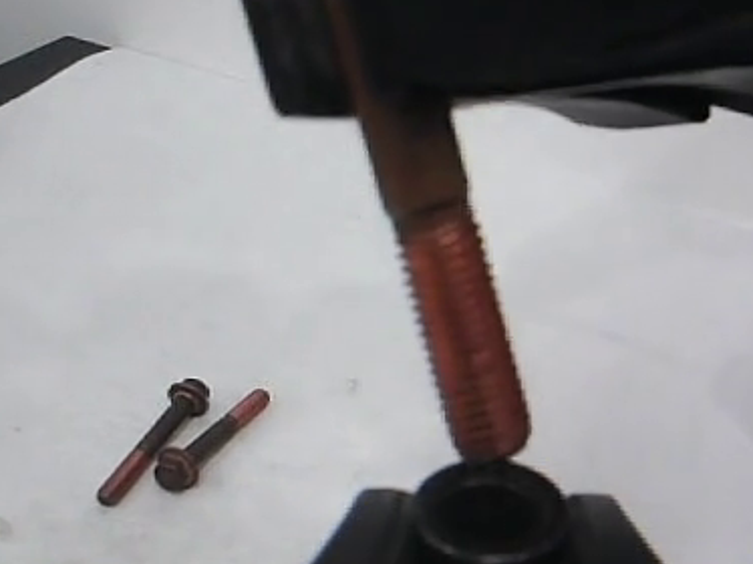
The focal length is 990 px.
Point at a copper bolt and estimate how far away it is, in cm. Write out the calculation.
Location: (188, 395)
Endpoints: (96, 497), (202, 383)
Size in the image = √((202 − 96)² + (497 − 383)²) = 156 px
Actual size ≈ 7.1 cm
Distance from the camera = focal length × actual size ÷ size in the image = 990 × 7.1 ÷ 156 = 45.1 cm
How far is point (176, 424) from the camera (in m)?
0.456
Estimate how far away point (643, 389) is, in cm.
54.2
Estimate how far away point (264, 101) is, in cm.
78.3
